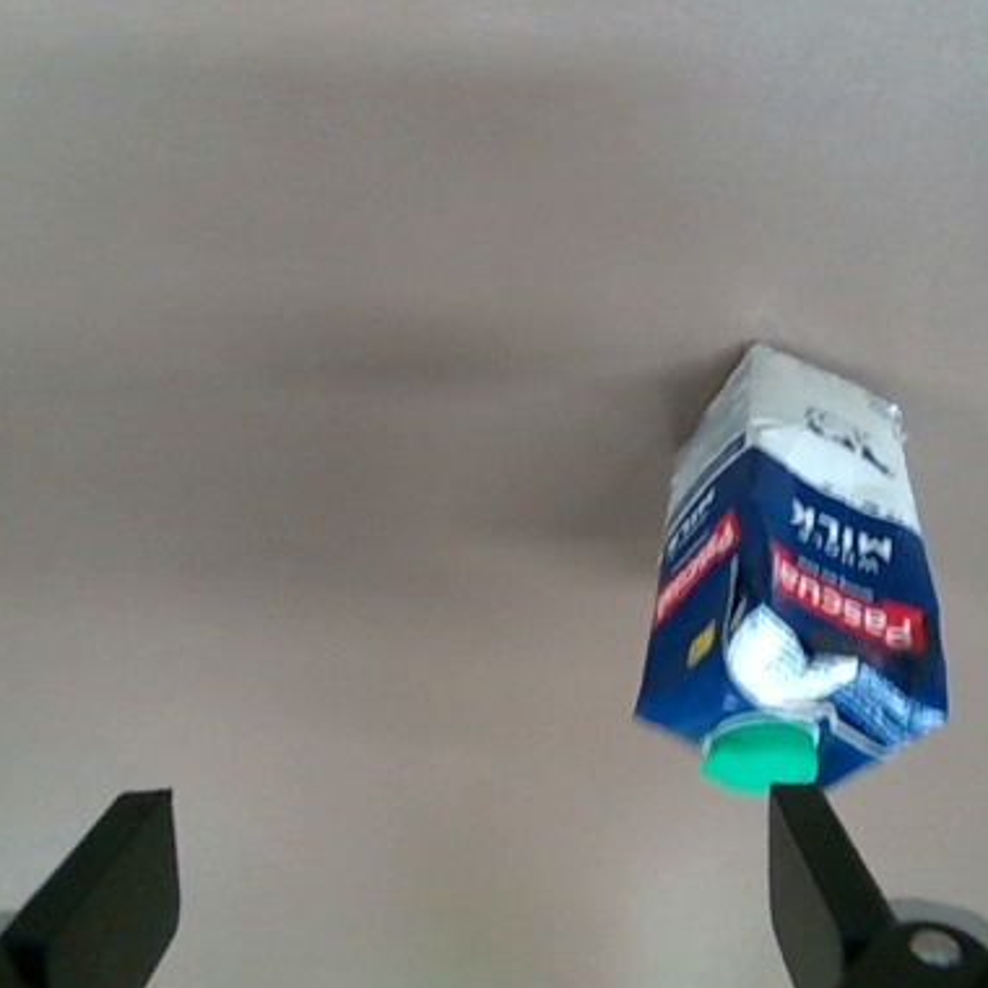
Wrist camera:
Query: will need to grip the green cap at column 750, row 757, how wide is it
Tell me briefly.
Result: roughly 32 mm
Query: What's the z-distance of the green cap at column 750, row 757 from the camera? Tell me briefly.
Result: That's 289 mm.
